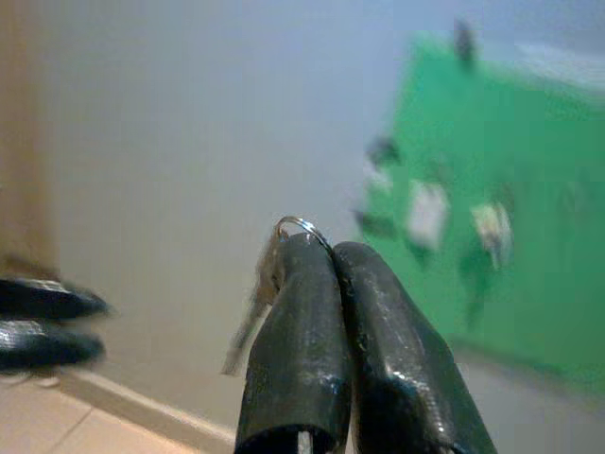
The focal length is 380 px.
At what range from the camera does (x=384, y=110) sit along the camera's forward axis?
0.54 metres

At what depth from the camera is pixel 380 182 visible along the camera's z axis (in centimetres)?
57.5

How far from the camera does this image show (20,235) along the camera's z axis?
87.5 centimetres

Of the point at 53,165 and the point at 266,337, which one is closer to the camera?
the point at 266,337

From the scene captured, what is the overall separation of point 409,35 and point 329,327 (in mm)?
527

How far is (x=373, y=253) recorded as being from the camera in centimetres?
8.2

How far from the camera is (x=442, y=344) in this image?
0.06 metres

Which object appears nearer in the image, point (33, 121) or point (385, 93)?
point (385, 93)

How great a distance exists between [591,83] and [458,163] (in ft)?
0.56

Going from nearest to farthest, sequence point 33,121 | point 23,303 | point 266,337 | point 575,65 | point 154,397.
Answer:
point 266,337 → point 23,303 → point 575,65 → point 33,121 → point 154,397

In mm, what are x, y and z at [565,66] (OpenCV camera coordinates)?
(321, -188, 467)

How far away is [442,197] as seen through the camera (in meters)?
0.55

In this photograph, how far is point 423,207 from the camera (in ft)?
1.84

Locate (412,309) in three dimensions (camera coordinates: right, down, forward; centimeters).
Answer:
(1.9, 1.5, 6.6)

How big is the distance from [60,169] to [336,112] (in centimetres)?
60.4

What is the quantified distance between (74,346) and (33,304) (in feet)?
0.12

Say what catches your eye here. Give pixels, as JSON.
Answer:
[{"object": "keys", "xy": [254, 305]}]

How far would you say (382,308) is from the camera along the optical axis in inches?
2.53
